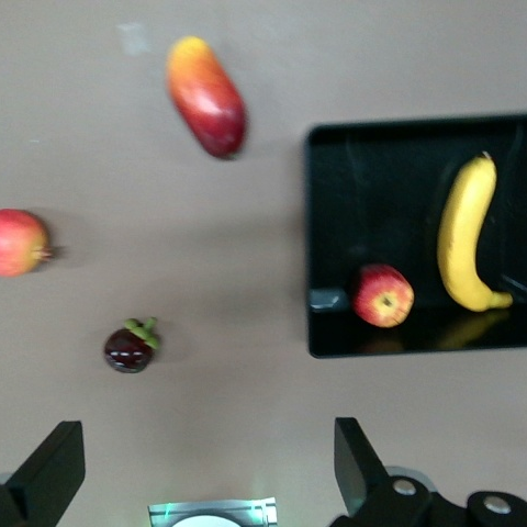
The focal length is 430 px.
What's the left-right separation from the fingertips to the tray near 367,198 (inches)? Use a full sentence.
To be in line with the tray near 367,198, the fingertips should slide 6.4 inches to the right.

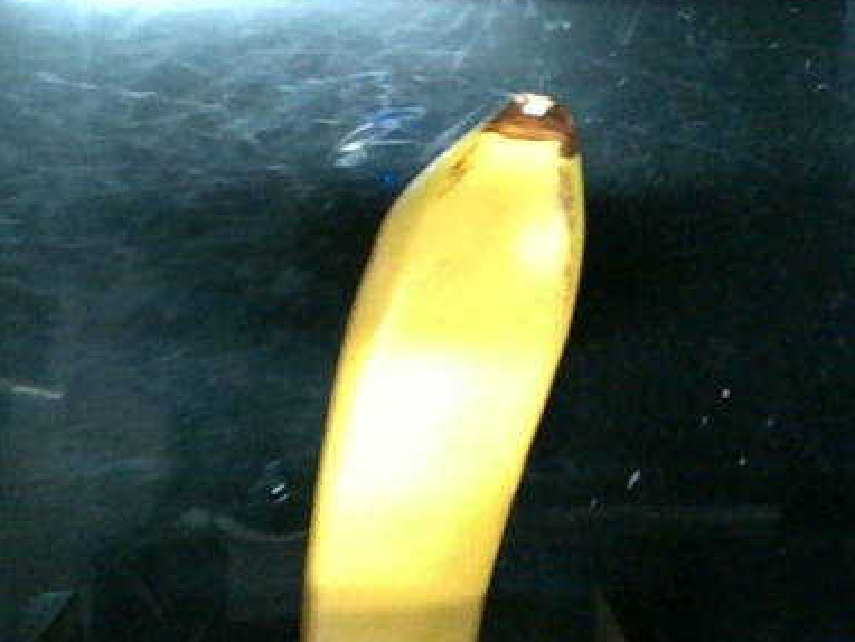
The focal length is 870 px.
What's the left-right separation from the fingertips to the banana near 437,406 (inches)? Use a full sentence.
To be in line with the banana near 437,406, the fingertips should slide 0.7 inches to the right.

